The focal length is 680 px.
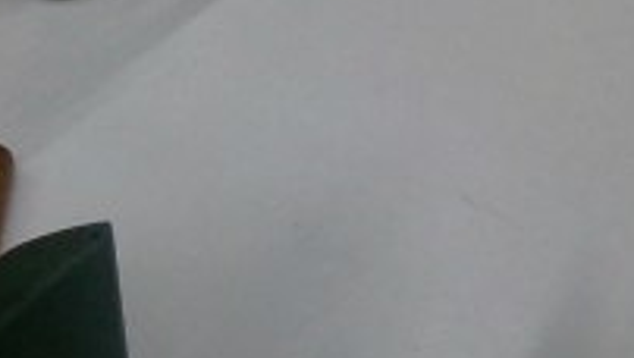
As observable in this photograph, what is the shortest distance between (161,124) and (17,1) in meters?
0.07

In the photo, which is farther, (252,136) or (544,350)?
(252,136)

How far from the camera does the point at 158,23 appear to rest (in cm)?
20.3

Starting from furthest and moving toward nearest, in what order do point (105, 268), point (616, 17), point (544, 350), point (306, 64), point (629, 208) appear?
point (616, 17)
point (306, 64)
point (629, 208)
point (544, 350)
point (105, 268)

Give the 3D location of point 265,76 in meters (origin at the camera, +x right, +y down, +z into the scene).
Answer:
(-0.014, -0.028, 0.191)

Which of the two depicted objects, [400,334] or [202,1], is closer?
[400,334]

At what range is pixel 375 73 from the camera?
0.636 feet

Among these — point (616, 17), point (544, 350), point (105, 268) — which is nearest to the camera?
point (105, 268)

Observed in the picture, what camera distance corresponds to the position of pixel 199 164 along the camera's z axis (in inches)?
6.69

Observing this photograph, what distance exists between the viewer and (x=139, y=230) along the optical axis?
0.16 m

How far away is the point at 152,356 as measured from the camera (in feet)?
0.45

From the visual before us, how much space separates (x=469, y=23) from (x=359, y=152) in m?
0.07

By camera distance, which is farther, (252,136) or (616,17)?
(616,17)

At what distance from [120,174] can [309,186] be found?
0.146 feet

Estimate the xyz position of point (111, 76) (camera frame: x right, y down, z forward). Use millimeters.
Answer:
(-54, -27, 188)

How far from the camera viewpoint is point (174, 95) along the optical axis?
185 mm

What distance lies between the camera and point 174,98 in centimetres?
18.4

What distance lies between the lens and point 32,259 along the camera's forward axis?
79 millimetres

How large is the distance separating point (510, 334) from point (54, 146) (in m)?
0.12

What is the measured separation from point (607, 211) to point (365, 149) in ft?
0.21

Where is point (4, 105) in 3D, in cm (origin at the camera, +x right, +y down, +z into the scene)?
(-7.8, -1.8, 18.0)

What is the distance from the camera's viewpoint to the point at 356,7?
0.21 m

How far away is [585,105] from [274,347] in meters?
0.11
